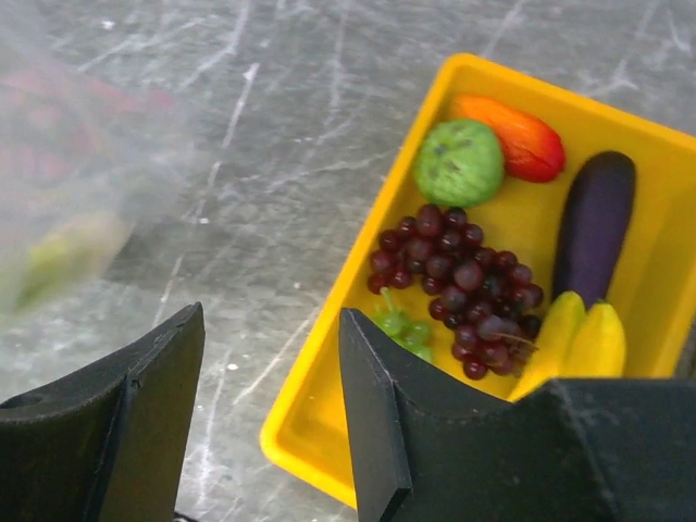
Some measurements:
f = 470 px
Should the gripper move right or left so that it ends up farther from the purple eggplant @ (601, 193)? left
Along the gripper's pointing axis, does a displacement of 4.8 inches leave the fingertips short of the plane level with the yellow tray @ (688, 184)? Write 1 for yes and 0 for no. 1
Keeping the camera still, which direction would the yellow tray @ (688, 184) have to move to be centred left-to-right in the image? Answer left or right. left
